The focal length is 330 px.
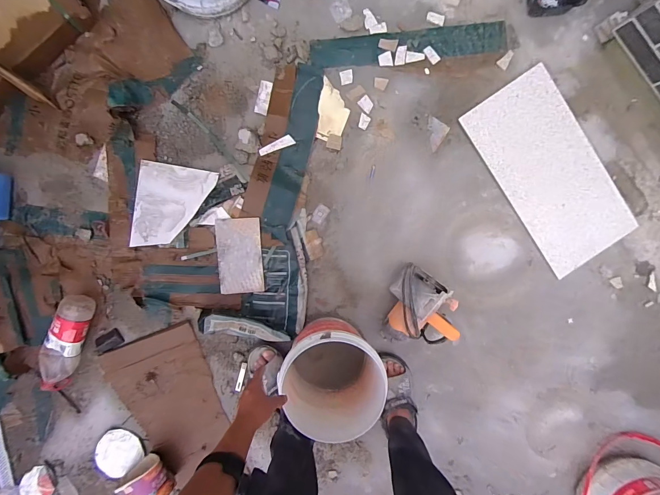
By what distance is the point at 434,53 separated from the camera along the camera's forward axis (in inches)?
40.43

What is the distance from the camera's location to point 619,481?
1.04 metres

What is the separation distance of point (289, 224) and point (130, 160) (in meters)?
0.53

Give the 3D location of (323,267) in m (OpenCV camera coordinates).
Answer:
(-0.024, 0.065, 1.038)

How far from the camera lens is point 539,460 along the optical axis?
1106 millimetres

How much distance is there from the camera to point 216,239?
991mm

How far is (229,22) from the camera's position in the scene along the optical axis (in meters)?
0.99

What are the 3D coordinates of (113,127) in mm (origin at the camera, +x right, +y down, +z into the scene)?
(-655, -364, 985)

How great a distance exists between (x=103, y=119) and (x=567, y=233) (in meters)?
1.50

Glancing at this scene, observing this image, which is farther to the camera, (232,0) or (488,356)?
(488,356)

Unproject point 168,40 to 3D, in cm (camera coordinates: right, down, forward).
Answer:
(-49.3, -63.0, 100.1)

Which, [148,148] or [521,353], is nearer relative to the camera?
[148,148]

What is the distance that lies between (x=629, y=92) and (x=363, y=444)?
137.3 centimetres

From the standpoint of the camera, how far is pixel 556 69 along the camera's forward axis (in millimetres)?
1047

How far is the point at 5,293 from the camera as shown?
1.03 m

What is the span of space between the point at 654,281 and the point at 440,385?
2.555ft

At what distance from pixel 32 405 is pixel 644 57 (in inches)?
82.26

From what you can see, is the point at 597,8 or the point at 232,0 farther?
the point at 597,8

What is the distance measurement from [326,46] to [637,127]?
3.290 ft

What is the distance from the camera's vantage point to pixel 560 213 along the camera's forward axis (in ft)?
3.57

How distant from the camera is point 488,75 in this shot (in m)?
1.04
